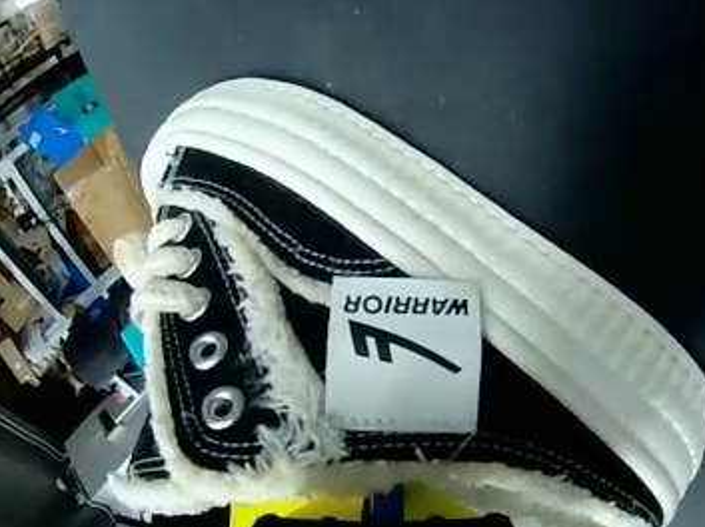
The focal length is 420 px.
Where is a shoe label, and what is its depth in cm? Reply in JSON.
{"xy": [404, 336], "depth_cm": 9.3}
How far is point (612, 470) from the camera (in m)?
0.080
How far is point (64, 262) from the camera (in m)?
2.310
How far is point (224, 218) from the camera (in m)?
0.120
